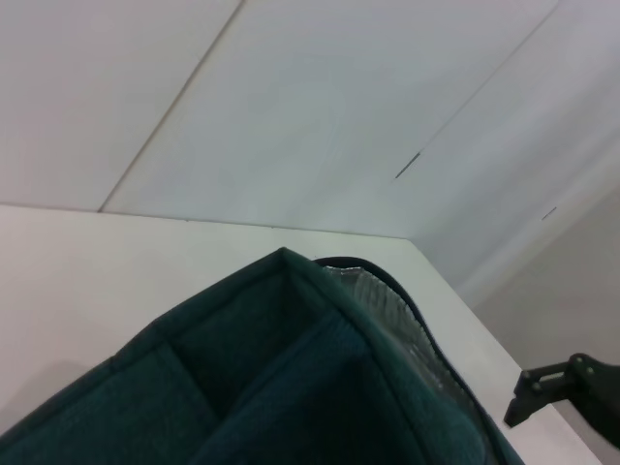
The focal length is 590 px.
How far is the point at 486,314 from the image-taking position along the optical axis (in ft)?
5.794

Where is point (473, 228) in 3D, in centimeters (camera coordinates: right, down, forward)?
(31.1, -1.3, 108.8)

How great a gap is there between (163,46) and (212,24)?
3.6 cm

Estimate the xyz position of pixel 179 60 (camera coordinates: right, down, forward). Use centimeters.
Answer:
(-8.3, -11.7, 39.6)

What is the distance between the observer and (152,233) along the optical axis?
0.509m

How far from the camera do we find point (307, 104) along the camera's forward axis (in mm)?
511

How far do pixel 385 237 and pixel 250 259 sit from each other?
0.341 m

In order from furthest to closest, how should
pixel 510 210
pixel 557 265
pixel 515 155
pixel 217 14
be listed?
pixel 557 265 > pixel 510 210 > pixel 515 155 > pixel 217 14

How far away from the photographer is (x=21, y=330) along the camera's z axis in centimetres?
35.2

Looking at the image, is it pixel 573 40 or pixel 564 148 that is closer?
pixel 573 40

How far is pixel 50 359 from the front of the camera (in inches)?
13.83

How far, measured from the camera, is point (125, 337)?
40.3 cm

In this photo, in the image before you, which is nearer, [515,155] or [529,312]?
[515,155]

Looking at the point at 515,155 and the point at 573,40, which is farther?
the point at 515,155

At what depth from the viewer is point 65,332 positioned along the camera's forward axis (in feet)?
1.223

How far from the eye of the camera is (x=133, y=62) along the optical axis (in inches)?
14.87

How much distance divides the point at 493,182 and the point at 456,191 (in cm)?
10.1

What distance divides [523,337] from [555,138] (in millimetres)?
918

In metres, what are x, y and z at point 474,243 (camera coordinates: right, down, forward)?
(0.339, 0.017, 1.179)

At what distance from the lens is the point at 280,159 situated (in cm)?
55.5

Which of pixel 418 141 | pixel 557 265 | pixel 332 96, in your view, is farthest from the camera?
pixel 557 265

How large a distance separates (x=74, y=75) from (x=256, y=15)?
125mm

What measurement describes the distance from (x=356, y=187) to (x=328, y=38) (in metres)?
0.256
